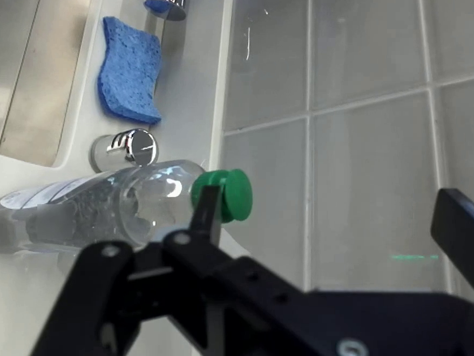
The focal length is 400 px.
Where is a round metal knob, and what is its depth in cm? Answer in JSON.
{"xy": [124, 149], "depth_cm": 37.4}
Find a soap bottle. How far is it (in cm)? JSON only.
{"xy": [105, 207], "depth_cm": 23.2}
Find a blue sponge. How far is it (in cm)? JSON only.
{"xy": [129, 71], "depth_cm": 43.3}
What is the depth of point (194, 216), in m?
0.133
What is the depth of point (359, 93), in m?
0.334
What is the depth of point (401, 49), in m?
0.324
